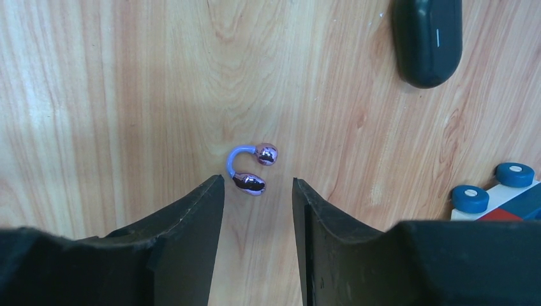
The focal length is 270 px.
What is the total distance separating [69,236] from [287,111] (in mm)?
126

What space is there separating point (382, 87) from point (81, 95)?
0.545 feet

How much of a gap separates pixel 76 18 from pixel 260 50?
77mm

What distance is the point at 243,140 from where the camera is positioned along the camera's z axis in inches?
5.90

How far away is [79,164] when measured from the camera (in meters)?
0.121

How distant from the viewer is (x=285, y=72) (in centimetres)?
14.6

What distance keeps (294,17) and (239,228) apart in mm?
123

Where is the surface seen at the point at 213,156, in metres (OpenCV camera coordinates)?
(-0.029, 0.003, 0.146)

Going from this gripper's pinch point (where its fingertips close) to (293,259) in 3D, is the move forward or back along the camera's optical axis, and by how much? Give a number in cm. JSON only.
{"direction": "forward", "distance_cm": 4.9}

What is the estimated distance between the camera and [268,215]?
0.572 ft

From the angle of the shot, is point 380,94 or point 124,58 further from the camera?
point 380,94

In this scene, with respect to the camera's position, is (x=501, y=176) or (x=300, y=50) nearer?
(x=300, y=50)

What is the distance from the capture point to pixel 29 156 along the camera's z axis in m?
0.112

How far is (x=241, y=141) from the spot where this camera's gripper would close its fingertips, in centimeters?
2.5

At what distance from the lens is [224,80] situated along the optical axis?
0.441ft

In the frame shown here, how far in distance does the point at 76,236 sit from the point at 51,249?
0.384 feet

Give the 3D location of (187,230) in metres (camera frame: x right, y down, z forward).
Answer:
(-0.025, 0.024, 0.084)

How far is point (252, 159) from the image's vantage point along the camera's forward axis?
0.156 m

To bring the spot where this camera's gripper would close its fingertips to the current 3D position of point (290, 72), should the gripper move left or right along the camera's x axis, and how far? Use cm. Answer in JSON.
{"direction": "right", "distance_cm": 1.8}

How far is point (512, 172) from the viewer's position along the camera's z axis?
0.854 feet

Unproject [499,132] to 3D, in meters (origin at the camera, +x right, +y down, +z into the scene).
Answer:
(0.219, -0.017, 0.255)

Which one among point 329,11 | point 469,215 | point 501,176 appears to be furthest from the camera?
point 501,176

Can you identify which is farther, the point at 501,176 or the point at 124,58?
the point at 501,176

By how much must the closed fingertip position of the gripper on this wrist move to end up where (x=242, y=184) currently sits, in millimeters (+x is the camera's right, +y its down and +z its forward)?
(-9, 1, 6)

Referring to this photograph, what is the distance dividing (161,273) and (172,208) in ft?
0.130

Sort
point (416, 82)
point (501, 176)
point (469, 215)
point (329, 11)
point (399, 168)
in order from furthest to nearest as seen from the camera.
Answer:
point (501, 176) → point (469, 215) → point (399, 168) → point (416, 82) → point (329, 11)

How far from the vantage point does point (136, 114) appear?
0.124 metres
